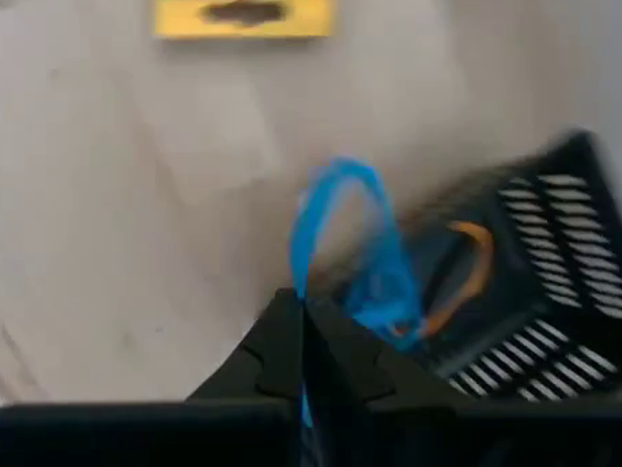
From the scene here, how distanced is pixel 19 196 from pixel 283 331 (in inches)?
5.91

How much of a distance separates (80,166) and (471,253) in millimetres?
186

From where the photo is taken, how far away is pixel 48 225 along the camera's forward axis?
17.5 cm

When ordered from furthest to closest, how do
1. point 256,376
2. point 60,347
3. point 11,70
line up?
point 60,347 > point 11,70 > point 256,376

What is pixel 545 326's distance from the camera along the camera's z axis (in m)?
0.235

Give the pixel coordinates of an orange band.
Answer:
(468, 270)

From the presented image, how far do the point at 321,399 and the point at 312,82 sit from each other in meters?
0.145

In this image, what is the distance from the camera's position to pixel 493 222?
8.94 inches

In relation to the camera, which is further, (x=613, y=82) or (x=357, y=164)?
(x=613, y=82)

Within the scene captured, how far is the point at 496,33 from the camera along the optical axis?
8.32 inches

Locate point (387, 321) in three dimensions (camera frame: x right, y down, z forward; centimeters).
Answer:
(3.5, 4.2, 21.3)

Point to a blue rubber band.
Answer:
[353, 244]

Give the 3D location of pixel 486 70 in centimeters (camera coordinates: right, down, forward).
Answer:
(8.0, -7.5, 21.3)

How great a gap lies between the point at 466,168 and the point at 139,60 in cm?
15.5

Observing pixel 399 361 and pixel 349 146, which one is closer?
pixel 399 361

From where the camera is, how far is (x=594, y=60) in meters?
0.227

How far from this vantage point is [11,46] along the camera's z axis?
0.525 ft

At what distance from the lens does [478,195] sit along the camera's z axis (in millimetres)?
174

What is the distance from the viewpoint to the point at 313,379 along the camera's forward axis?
0.090 metres
